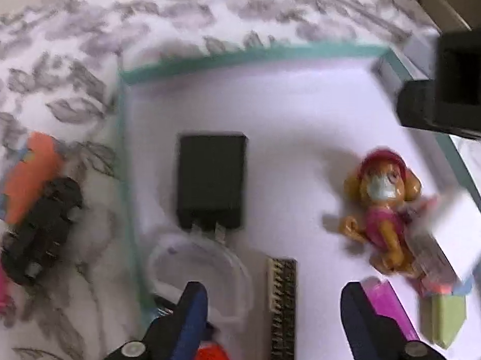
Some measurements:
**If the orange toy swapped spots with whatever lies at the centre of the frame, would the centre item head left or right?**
left

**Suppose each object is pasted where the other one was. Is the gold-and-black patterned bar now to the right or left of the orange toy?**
left

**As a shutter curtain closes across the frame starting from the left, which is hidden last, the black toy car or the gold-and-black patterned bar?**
the gold-and-black patterned bar

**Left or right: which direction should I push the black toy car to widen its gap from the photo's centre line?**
left

